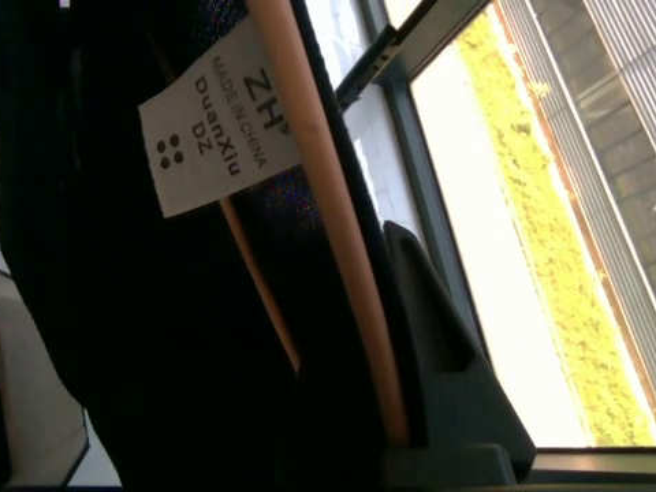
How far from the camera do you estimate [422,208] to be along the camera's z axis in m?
1.147

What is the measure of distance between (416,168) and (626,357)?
77.37 inches

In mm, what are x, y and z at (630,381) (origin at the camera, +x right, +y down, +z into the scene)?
(1625, 730, 2288)

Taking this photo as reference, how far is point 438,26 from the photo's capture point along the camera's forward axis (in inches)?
41.15

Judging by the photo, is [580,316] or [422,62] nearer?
[422,62]

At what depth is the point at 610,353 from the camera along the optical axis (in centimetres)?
235.9

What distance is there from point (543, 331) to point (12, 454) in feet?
8.487

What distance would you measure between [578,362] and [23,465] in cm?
264.5

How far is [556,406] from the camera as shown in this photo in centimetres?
237.0

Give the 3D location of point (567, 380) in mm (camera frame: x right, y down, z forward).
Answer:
(1382, 775, 2473)

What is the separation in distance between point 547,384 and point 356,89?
205.3 centimetres

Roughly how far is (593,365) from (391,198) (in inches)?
78.03

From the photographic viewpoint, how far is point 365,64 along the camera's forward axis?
3.705 feet

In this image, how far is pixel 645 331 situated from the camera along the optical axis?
90.28 inches

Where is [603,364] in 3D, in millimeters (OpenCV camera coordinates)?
(1527, 655, 2372)

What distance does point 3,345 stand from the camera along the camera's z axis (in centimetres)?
64.9

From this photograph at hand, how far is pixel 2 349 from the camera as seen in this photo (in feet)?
2.121

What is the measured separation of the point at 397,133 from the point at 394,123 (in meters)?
0.033

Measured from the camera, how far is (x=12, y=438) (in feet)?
1.991
